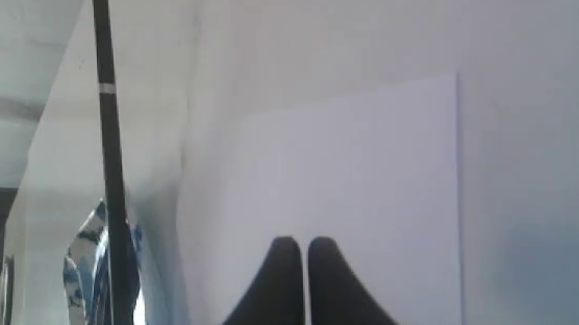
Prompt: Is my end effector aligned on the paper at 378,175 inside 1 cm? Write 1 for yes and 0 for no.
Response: 0

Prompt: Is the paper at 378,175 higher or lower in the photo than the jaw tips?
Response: higher

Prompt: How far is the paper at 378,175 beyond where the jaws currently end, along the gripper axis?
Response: 4.5 cm

